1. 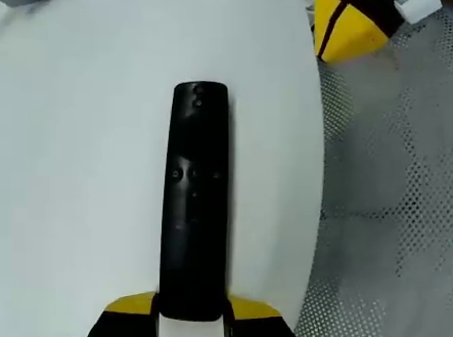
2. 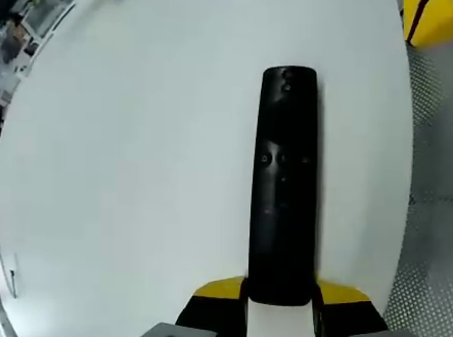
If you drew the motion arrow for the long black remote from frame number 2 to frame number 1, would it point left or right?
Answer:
left
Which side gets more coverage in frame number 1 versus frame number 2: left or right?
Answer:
right
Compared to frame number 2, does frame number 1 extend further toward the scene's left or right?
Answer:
right
